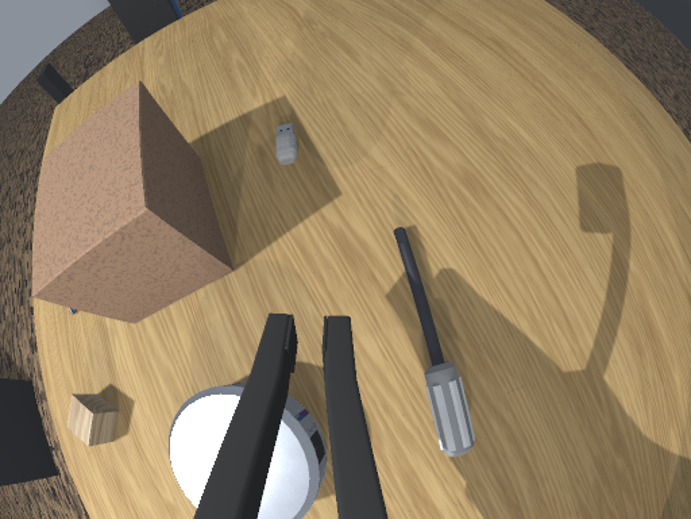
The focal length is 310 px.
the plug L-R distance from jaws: left 3.1 cm
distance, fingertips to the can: 7.1 cm
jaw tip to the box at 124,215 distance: 9.0 cm
